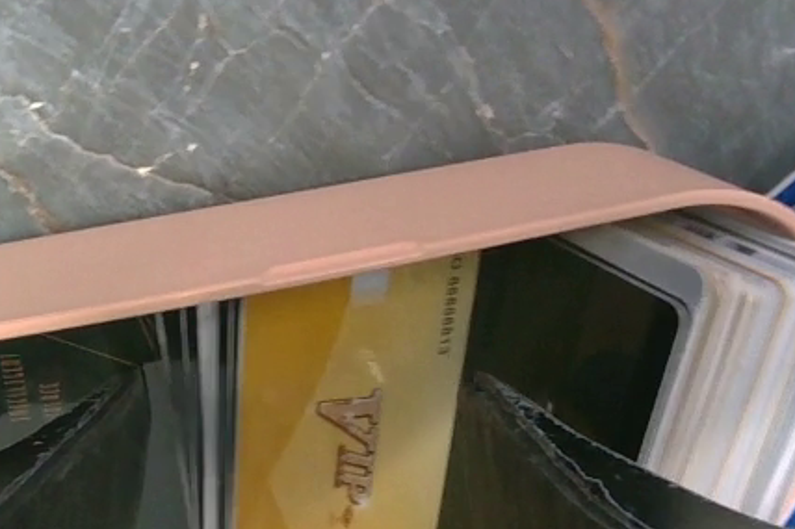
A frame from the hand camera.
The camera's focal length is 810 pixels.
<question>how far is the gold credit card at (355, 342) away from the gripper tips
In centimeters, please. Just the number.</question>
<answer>1.5</answer>
